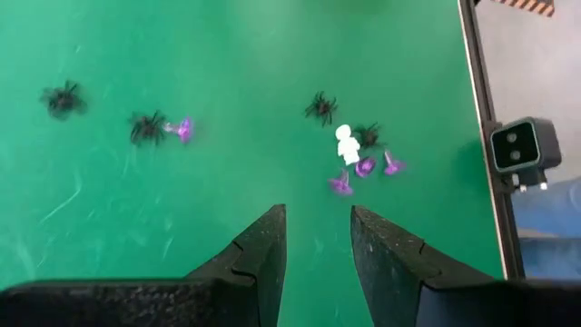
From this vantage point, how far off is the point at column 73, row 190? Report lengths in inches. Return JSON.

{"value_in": 8.7}

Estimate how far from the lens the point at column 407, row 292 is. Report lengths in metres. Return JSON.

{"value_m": 0.065}

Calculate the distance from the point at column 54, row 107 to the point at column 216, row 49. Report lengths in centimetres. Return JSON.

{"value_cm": 14.1}

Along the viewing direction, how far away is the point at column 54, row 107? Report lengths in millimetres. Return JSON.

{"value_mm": 233}

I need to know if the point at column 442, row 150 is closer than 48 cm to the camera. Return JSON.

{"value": true}

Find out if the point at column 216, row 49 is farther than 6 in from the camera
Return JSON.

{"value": true}

